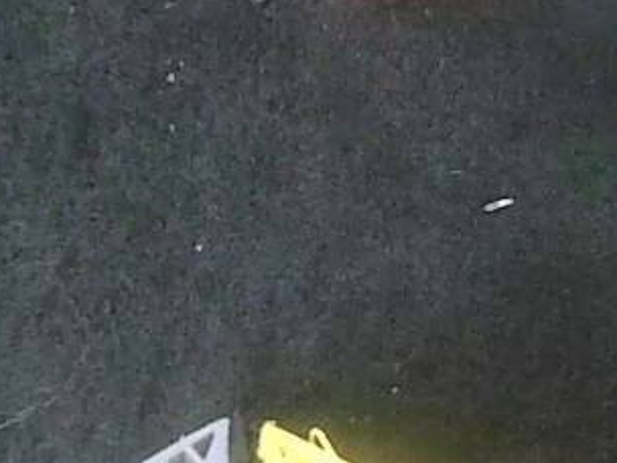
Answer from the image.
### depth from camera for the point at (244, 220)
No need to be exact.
~14 centimetres.

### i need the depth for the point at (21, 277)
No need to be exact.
~14 centimetres.

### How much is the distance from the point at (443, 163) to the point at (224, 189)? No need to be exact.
~3 centimetres.

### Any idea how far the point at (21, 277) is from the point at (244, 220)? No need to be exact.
~3 centimetres.

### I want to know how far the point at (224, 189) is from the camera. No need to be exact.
~14 centimetres.

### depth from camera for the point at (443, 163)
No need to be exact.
~14 centimetres.

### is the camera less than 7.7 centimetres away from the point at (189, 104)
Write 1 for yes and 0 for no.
0

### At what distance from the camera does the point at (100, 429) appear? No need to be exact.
~14 centimetres.

